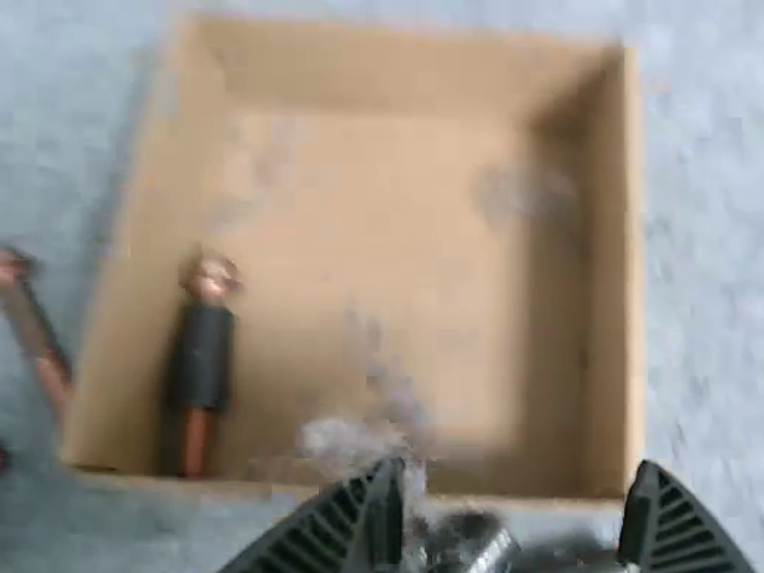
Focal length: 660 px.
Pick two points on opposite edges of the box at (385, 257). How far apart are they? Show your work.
Real size ~ 15.6 cm
Edges: (112, 242), (642, 273)
Apparent size = sqrt((642 - 112)**2 + (273 - 242)**2) = 531 px
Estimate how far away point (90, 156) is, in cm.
26.4
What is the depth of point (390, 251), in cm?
25.3
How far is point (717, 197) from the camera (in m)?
0.27
